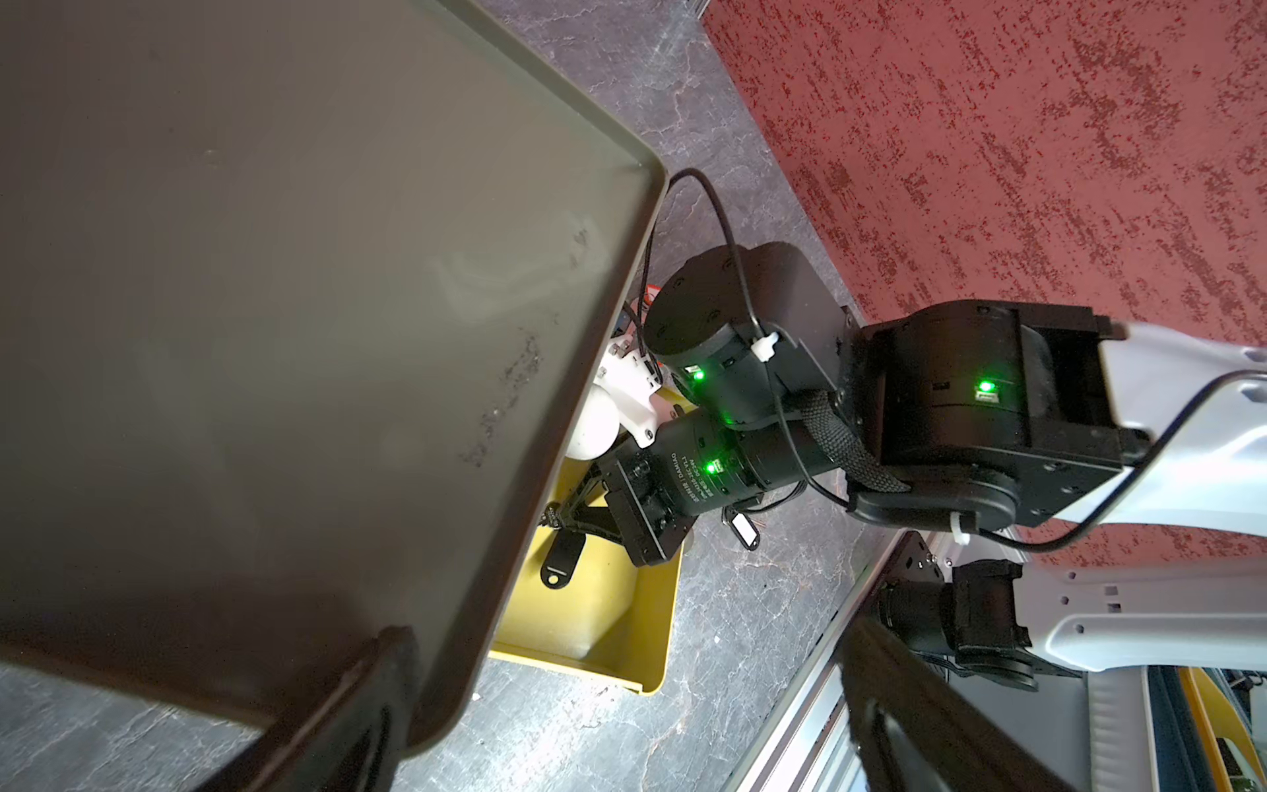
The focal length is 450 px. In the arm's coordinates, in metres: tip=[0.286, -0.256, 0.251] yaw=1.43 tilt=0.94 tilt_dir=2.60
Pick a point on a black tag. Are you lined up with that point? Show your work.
Black tag: at (562, 556)
Where the gripper would land if lowered vertically: (571, 629)
Offset right in the picture ≈ 0.068 m (as if seen from straight overhead; perspective puts the point's pixel left of the landing spot)
Offset up in the picture ≈ 0.027 m
Picture right, in the arm's axes = (cos(yaw), sin(yaw)) = (cos(1.43), sin(1.43)) = (0.140, 0.990)
Picture up, in the arm's axes = (-sin(yaw), cos(yaw)) = (-0.990, 0.140)
Move = offset right * picture right + offset up * picture up = 0.068 * (0.140, 0.990) + 0.027 * (-0.990, 0.140) = (-0.017, 0.071) m
New position = tip + move = (0.286, -0.256) + (-0.017, 0.071) = (0.269, -0.185) m
Length of the move = sqrt((-0.017)^2 + 0.071^2) = 0.073 m
Lined up (within 0.02 m)? 0.073 >= 0.02, so no
